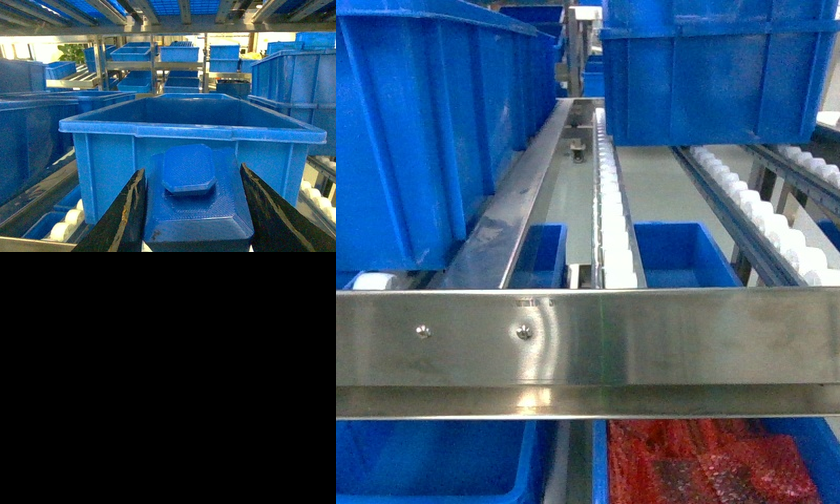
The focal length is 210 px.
Input: The spot at pixel 98,182 and the spot at pixel 203,154: which is further from the camera?
Output: The spot at pixel 98,182.
Input: Tell me how far into the scene the spot at pixel 147,189 sits, measured from the camera. In metres, please.
Output: Around 0.083 m.
Input: Determine the distance from the spot at pixel 162,17 to the spot at pixel 111,168. In metres, please.
Output: Around 0.849 m.
Input: Calculate the distance from the spot at pixel 98,182 to the spot at pixel 203,154. In metres, please.
Output: Around 0.270 m.
Input: Check whether the spot at pixel 162,17 lies at a greater depth than the spot at pixel 125,201.
Output: Yes.
